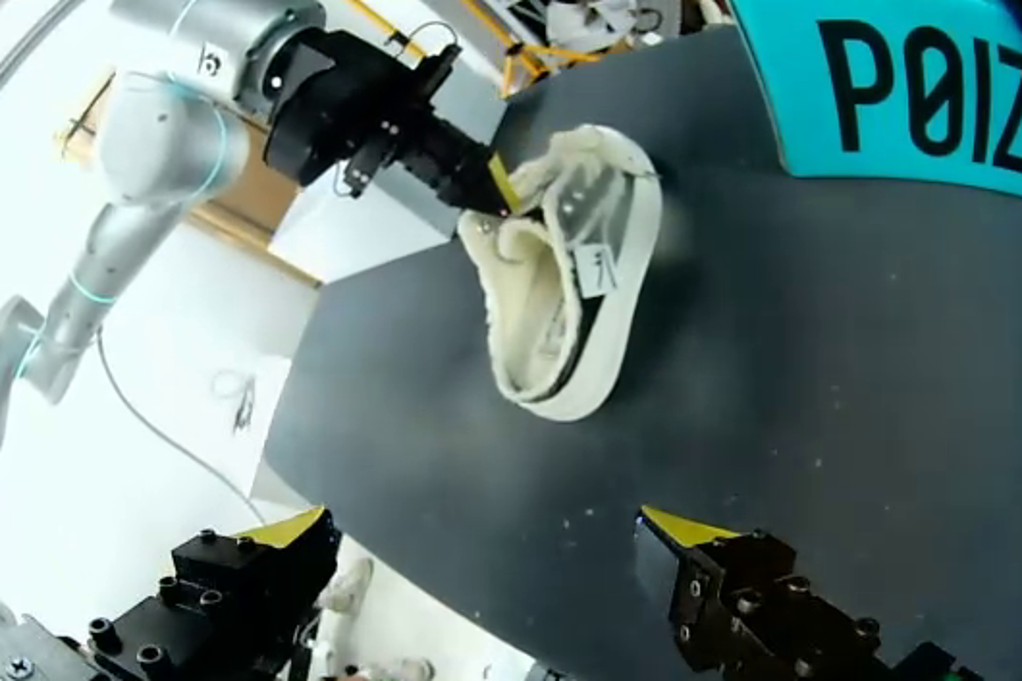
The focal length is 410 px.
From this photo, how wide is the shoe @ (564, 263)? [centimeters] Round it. 13 cm
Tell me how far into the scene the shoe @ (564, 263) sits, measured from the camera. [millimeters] 232 mm
